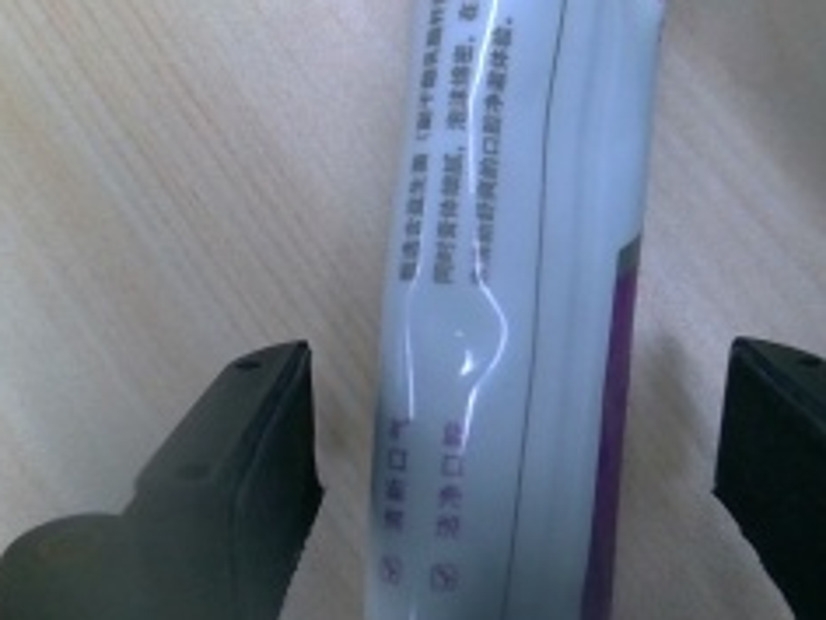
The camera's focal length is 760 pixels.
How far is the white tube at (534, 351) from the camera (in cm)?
9.6
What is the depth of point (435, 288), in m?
0.088
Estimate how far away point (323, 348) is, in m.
0.116
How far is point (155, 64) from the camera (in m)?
0.114
